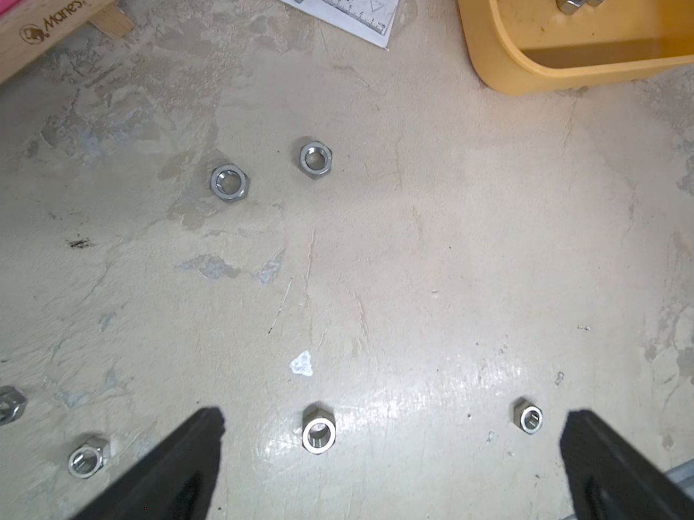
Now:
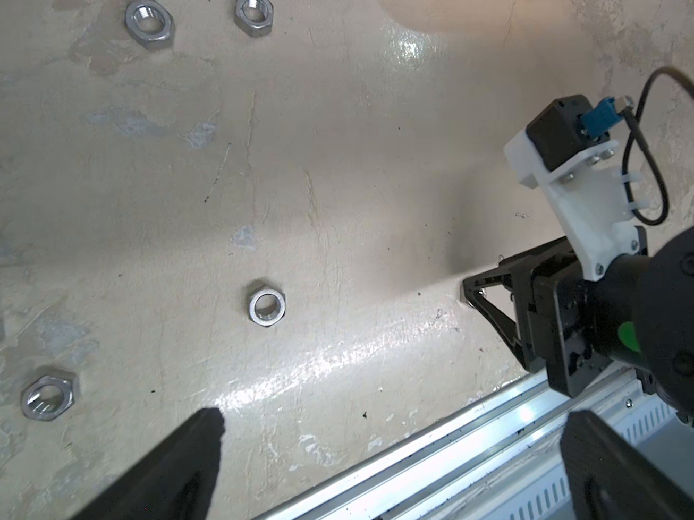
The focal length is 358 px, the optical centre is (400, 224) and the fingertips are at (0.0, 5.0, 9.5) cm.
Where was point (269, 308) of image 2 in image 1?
[321, 433]
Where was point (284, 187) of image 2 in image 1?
[338, 314]
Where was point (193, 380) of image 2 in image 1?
[253, 499]
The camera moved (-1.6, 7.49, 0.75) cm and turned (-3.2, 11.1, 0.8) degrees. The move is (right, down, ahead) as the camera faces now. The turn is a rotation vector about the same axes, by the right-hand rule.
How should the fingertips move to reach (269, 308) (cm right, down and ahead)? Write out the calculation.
Match in image 1: (321, 433)
Lens distortion: small, but non-square pixels can throw off triangulation
Depth by eye ≈ 24.7 cm
Right of the camera ≈ -9.0 cm
Down from the camera ≈ 5.4 cm
From the fingertips = (right, down, depth) − fingertips = (-9.0, 5.4, 24.7) − (0.0, 5.0, 9.5) = (-9.0, 0.4, 15.2) cm
Is that point where the fingertips would close? no
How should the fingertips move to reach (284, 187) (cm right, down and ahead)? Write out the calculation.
Match in image 1: (338, 314)
Lens distortion: small, but non-square pixels can throw off triangulation
Depth by eye ≈ 25.4 cm
Right of the camera = (x − centre x) × depth / focal length = (284 − 400) × 25.4 / 358 = -8.2 cm
Down from the camera = (y − centre y) × depth / focal length = (187 − 224) × 25.4 / 358 = -2.6 cm
From the fingertips = (right, down, depth) − fingertips = (-8.2, -2.6, 25.4) − (0.0, 5.0, 9.5) = (-8.2, -7.6, 15.9) cm
Is that point where the fingertips would close? no
